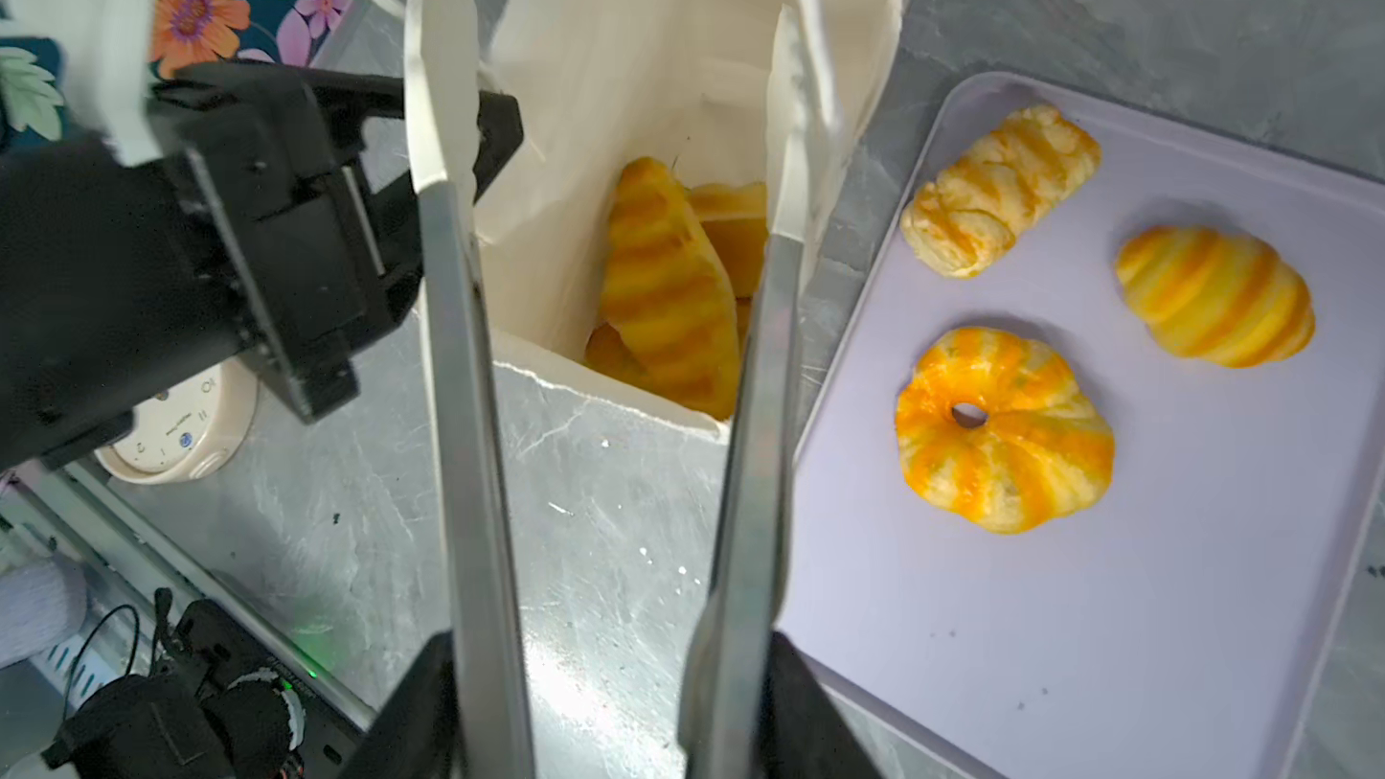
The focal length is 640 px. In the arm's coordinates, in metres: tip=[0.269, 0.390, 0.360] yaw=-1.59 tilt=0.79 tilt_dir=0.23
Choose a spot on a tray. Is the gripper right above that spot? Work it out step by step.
Tray: pixel (1134, 687)
Spot straight below the gripper: (597, 663)
Offset right in the picture ~ 0.210 m
Offset up in the picture ~ -0.073 m
Picture right, in the arm's axes = (cos(yaw), sin(yaw)) = (cos(-1.59), sin(-1.59)) = (-0.019, -1.000)
Picture up, in the arm's axes = (-sin(yaw), cos(yaw)) = (1.000, -0.019)
Move = offset right * picture right + offset up * picture up = 0.210 * (-0.019, -1.000) + (-0.073) * (1.000, -0.019) = (-0.077, -0.209) m
Target = tip + move = (0.269, 0.390) + (-0.077, -0.209) = (0.192, 0.181) m
Distance to move = sqrt((-0.077)**2 + (-0.209)**2) = 0.223 m
Lined up (within 0.02 m)? 0.223 >= 0.02, so no
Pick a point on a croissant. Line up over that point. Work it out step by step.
Croissant: pixel (1214, 297)
Spot straight below the gripper: (597, 663)
Offset right in the picture ~ 0.266 m
Offset up in the picture ~ 0.117 m
Picture right, in the arm's axes = (cos(yaw), sin(yaw)) = (cos(-1.59), sin(-1.59)) = (-0.019, -1.000)
Picture up, in the arm's axes = (-sin(yaw), cos(yaw)) = (1.000, -0.019)
Move = offset right * picture right + offset up * picture up = 0.266 * (-0.019, -1.000) + 0.117 * (1.000, -0.019) = (0.112, -0.268) m
Target = tip + move = (0.269, 0.390) + (0.112, -0.268) = (0.381, 0.122) m
Distance to move = sqrt(0.112**2 + (-0.268)**2) = 0.290 m
Lined up to begin with (within 0.02 m)? 0.290 >= 0.02, so no
